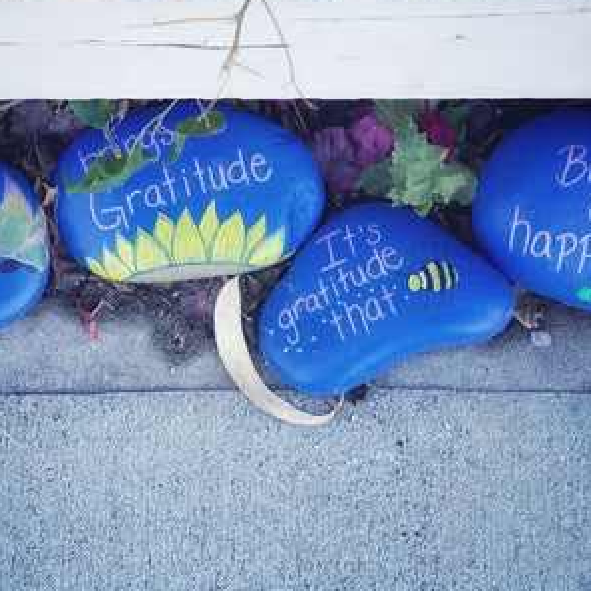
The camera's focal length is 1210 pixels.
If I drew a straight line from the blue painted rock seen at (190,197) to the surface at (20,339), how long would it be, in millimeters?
106 mm

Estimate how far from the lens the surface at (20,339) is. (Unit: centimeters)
53.6 cm

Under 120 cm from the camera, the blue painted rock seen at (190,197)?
yep

